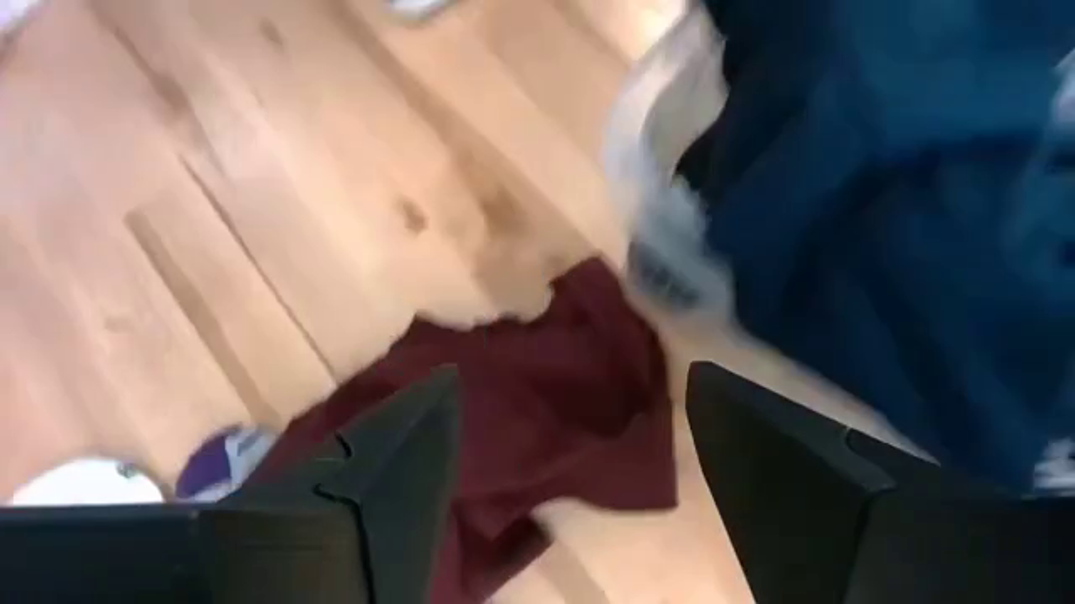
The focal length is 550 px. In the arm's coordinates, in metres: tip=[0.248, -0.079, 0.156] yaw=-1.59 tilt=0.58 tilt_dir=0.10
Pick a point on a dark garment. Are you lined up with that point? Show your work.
Dark garment: at (565, 380)
Going straight down, the gripper lands at: (581, 411)
Gap right in the image ≈ -0.007 m
Gap up in the image ≈ 0.014 m
Image right, in the arm's axes = (cos(yaw), sin(yaw)) = (cos(-1.59), sin(-1.59)) = (-0.019, -1.000)
Image up, in the arm's axes = (-sin(yaw), cos(yaw)) = (1.000, -0.019)
Move = gap right × image right + gap up × image up = -0.007 × (-0.019, -1.000) + 0.014 × (1.000, -0.019) = (0.014, 0.007) m
Goal = tip + move = (0.248, -0.079) + (0.014, 0.007) = (0.262, -0.072) m
Distance to move = √(0.014² + 0.007²) = 0.016 m
Lined up (within 0.02 m)? 0.016 < 0.02, so yes
